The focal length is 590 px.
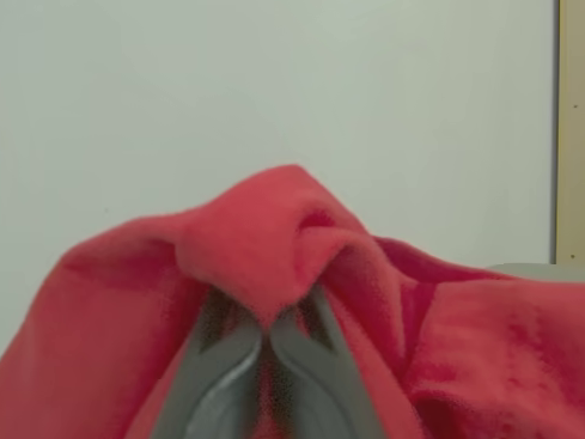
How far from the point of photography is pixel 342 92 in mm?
892

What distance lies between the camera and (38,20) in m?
0.539

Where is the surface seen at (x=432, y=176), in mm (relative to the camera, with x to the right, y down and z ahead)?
(259, -80, 1106)

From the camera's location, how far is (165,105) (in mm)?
656

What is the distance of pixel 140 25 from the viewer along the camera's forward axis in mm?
622

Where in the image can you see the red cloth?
(274, 245)

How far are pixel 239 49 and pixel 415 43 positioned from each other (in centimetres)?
43.1

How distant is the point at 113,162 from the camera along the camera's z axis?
61.3 cm

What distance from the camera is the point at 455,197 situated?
1.178 m

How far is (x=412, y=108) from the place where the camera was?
40.93 inches

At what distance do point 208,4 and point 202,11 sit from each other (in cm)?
1.3

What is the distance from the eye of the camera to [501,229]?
4.368 ft

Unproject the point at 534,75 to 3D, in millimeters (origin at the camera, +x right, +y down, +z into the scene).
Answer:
(535, -319, 1307)
